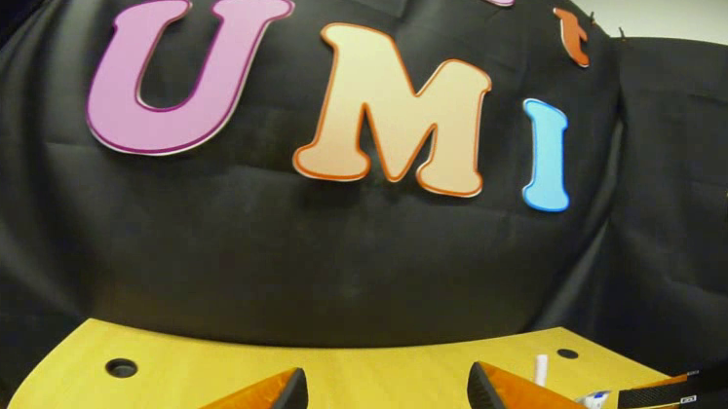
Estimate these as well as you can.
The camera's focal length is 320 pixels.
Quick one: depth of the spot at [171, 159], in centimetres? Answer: Looks like 39.6 cm.
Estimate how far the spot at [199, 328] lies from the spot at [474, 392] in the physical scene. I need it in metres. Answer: Roughly 0.479 m in a straight line.
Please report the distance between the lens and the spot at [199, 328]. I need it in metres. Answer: It's 0.433 m away.
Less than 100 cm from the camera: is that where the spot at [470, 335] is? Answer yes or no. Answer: yes
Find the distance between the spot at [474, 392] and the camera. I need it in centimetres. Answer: 11.4 cm from the camera.
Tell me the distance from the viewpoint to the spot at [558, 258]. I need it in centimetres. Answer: Looks like 67.1 cm.
